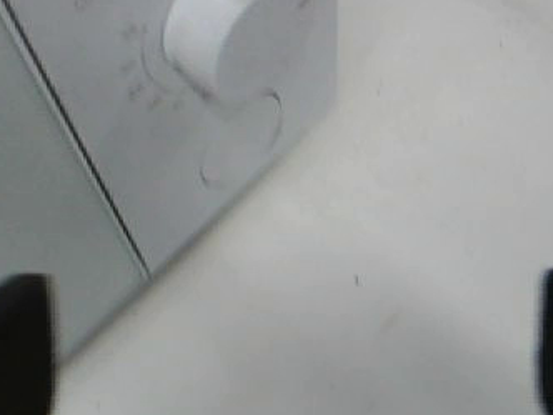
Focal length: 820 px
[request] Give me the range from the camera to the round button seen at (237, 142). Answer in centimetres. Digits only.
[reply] 26.8
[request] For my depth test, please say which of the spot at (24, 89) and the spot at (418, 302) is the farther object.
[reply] spot at (418, 302)
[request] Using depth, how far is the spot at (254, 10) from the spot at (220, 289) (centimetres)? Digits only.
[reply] 12.8
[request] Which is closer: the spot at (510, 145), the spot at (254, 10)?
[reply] spot at (254, 10)
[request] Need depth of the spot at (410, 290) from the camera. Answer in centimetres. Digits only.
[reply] 29.2
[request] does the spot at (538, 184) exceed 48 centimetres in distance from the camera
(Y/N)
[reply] N.
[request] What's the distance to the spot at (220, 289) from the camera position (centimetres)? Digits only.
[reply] 29.9
